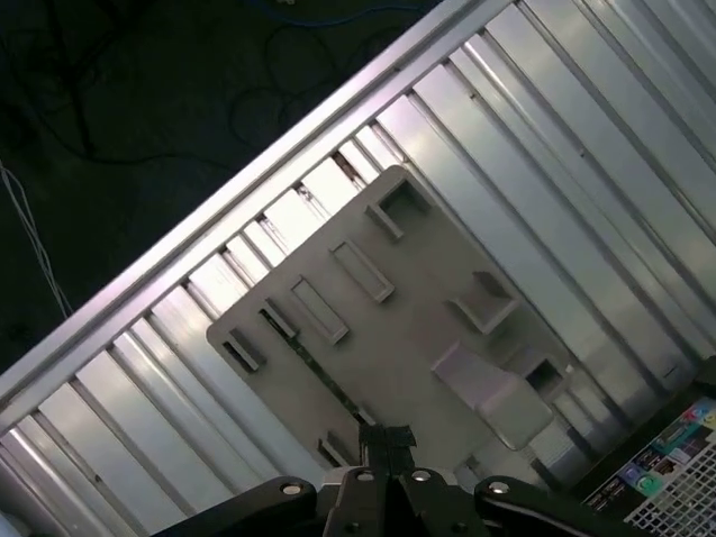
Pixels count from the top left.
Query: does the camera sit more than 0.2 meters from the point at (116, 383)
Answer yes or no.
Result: Yes
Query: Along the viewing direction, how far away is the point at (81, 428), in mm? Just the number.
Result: 351
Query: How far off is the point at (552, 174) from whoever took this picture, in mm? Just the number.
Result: 366
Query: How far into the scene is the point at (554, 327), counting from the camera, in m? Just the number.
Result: 0.363
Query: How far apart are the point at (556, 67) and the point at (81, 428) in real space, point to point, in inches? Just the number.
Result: 19.1
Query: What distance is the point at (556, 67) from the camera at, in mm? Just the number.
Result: 366
